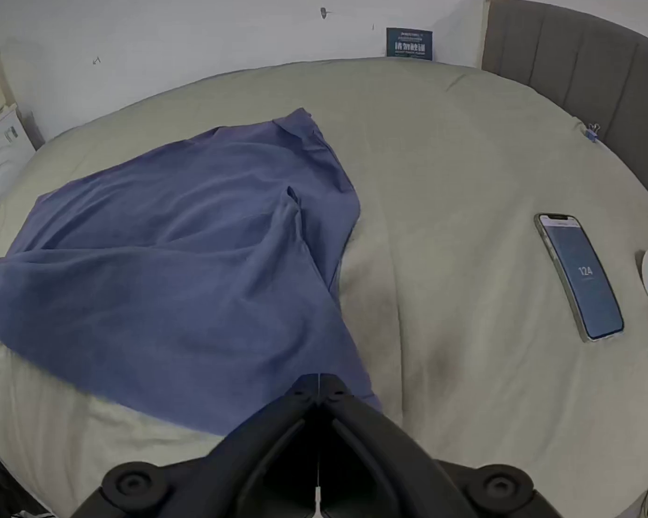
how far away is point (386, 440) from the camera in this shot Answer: approx. 61 mm
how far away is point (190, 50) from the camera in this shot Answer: approx. 721 mm
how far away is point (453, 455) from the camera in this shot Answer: approx. 120 mm
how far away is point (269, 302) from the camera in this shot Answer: approx. 187 mm
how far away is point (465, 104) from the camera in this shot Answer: approx. 408 mm
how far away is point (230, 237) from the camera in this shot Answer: approx. 229 mm
